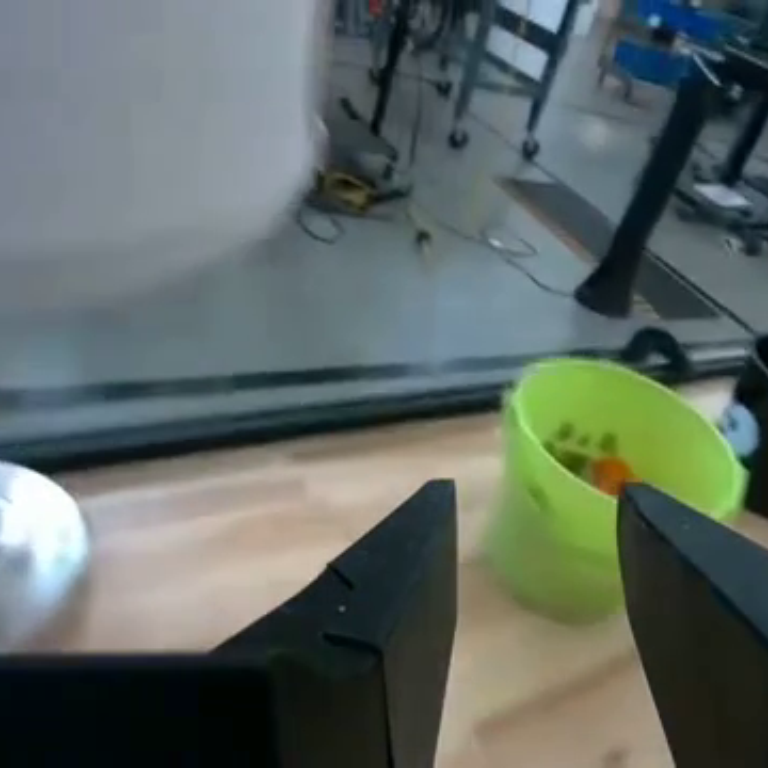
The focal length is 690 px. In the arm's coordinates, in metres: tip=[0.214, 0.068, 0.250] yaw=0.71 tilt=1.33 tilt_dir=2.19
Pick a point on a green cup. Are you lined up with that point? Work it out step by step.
Green cup: at (587, 408)
Where the gripper would land, going straight down: below the picture
Offset right in the picture ≈ 0.136 m
Offset up in the picture ≈ 0.318 m
Picture right, in the arm's axes = (cos(yaw), sin(yaw)) = (cos(0.71), sin(0.71)) = (0.758, 0.652)
Picture up, in the arm's axes = (-sin(yaw), cos(yaw)) = (-0.652, 0.758)
Move = offset right × picture right + offset up × picture up = 0.136 × (0.758, 0.652) + 0.318 × (-0.652, 0.758) = (-0.104, 0.330) m
Target = tip + move = (0.214, 0.068) + (-0.104, 0.330) = (0.110, 0.398) m
Distance to move = √((-0.104)² + 0.330²) = 0.346 m
Lined up (within 0.02 m)? 0.346 ≥ 0.02, so no
